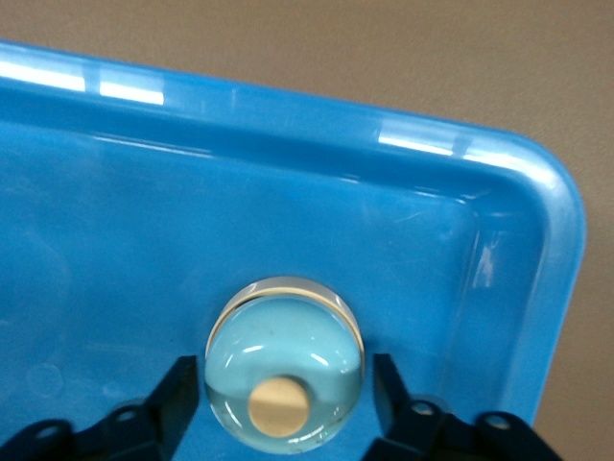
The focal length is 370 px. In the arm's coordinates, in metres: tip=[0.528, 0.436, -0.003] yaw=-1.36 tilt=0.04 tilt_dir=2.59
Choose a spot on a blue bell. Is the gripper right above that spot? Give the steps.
Blue bell: pixel (285, 371)
Going straight down, the gripper lands at: (284, 367)
Gap right in the picture ≈ 0.005 m
Gap up in the picture ≈ 0.022 m
Picture right, in the arm's axes = (cos(yaw), sin(yaw)) = (cos(-1.36), sin(-1.36)) = (0.209, -0.978)
Picture up, in the arm's axes = (-sin(yaw), cos(yaw)) = (0.978, 0.209)
Move = gap right × picture right + gap up × picture up = 0.005 × (0.209, -0.978) + 0.022 × (0.978, 0.209) = (0.023, 0.000) m
New position = tip + move = (0.528, 0.436) + (0.023, 0.000) = (0.551, 0.436) m
Length of the move = √(0.023² + 0.000²) = 0.023 m
Lined up (within 0.02 m)? 0.023 ≥ 0.02, so no
